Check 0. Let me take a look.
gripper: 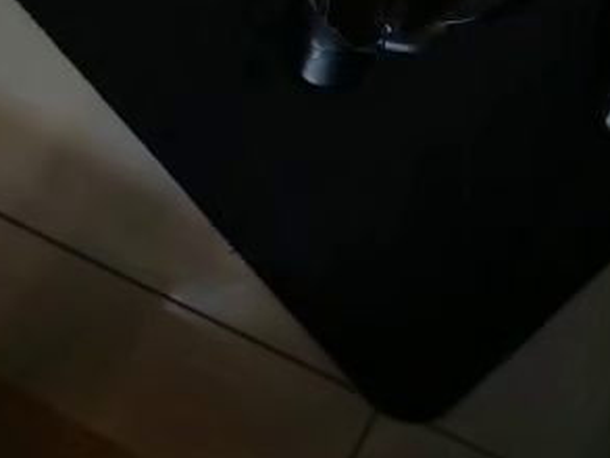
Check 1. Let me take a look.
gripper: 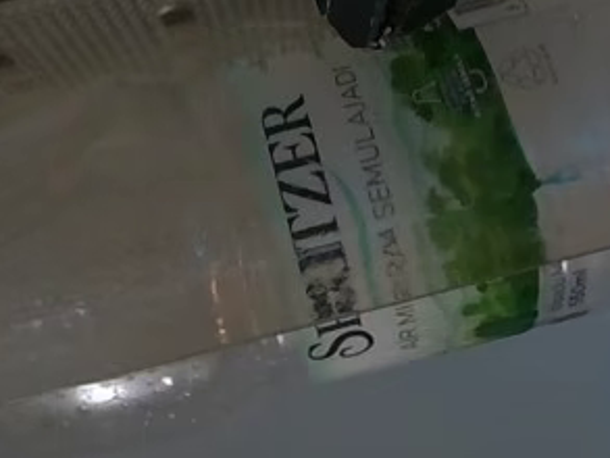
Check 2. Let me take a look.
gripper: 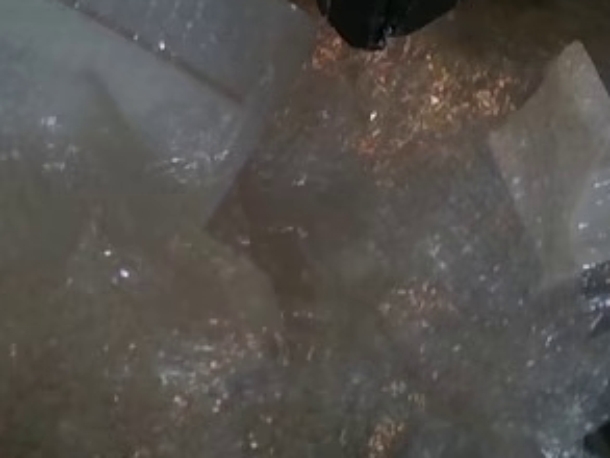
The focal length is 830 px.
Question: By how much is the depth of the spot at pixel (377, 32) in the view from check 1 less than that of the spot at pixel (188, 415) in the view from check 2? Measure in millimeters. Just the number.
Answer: 227

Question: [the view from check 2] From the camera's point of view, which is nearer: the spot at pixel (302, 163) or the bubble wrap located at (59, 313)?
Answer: bubble wrap located at (59, 313)

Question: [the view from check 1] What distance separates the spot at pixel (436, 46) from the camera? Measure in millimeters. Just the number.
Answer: 109

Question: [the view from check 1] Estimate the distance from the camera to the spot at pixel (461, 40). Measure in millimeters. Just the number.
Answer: 109

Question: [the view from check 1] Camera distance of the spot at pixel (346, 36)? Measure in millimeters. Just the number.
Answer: 89

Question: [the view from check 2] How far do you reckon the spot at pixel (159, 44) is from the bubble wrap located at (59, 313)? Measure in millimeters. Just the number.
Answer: 109

